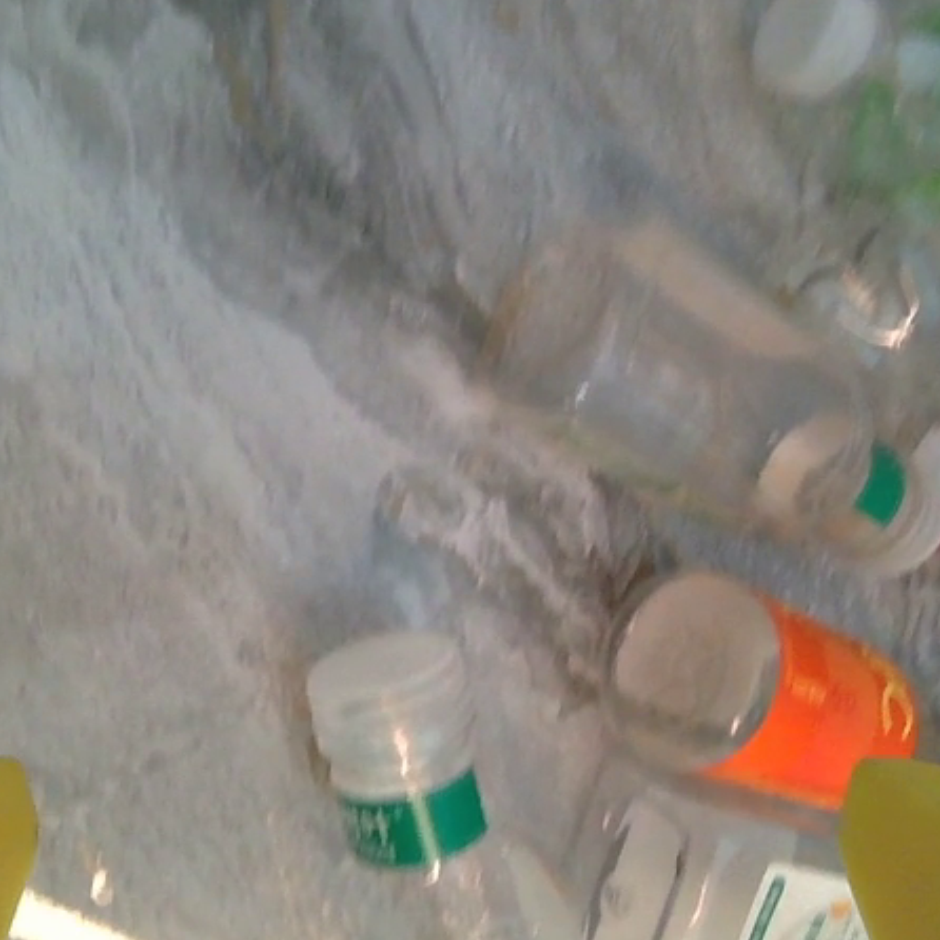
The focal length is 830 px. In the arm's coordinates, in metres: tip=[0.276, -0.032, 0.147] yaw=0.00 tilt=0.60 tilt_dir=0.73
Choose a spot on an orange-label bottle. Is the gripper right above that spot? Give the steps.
Orange-label bottle: pixel (841, 709)
Where the gripper would land: (198, 601)
Offset right in the picture ≈ 0.167 m
Offset up in the picture ≈ -0.036 m
Picture right, in the arm's axes = (cos(yaw), sin(yaw)) = (cos(0.00), sin(0.00)) = (1.000, 0.000)
Picture up, in the arm's axes = (-sin(yaw), cos(yaw)) = (0.000, 1.000)
Move = offset right × picture right + offset up × picture up = 0.167 × (1.000, 0.000) + (-0.036) × (0.000, 1.000) = (0.167, -0.036) m
Target = tip + move = (0.276, -0.032) + (0.167, -0.036) = (0.443, -0.068) m
Length of the move = √(0.167² + (-0.036)²) = 0.171 m
Lined up (within 0.02 m)? 0.171 ≥ 0.02, so no
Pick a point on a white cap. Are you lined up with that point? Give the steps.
White cap: pixel (818, 34)
Where the gripper would land: (198, 601)
Offset right in the picture ≈ 0.172 m
Offset up in the picture ≈ 0.159 m
Picture right, in the arm's axes = (cos(yaw), sin(yaw)) = (cos(0.00), sin(0.00)) = (1.000, 0.000)
Picture up, in the arm's axes = (-sin(yaw), cos(yaw)) = (0.000, 1.000)
Move = offset right × picture right + offset up × picture up = 0.172 × (1.000, 0.000) + 0.159 × (0.000, 1.000) = (0.172, 0.159) m
Target = tip + move = (0.276, -0.032) + (0.172, 0.159) = (0.448, 0.127) m
Length of the move = √(0.172² + 0.159²) = 0.234 m
Lined up (within 0.02 m)? 0.234 ≥ 0.02, so no
